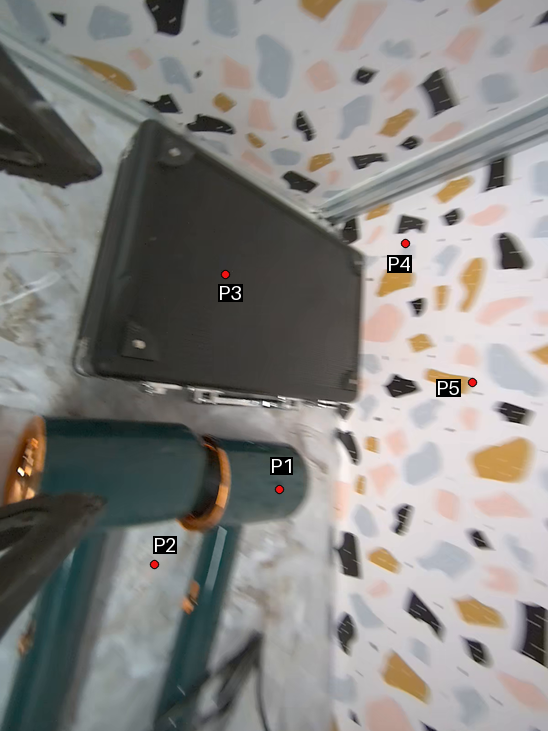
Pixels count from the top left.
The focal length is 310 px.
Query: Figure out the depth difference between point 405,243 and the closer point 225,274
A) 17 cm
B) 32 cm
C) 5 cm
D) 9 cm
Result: A
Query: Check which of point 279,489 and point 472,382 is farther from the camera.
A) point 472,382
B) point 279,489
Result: A
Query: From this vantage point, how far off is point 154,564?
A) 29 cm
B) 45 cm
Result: A
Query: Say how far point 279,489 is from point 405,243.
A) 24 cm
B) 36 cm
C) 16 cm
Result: B
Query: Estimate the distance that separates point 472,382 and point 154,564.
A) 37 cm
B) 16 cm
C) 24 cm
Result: A
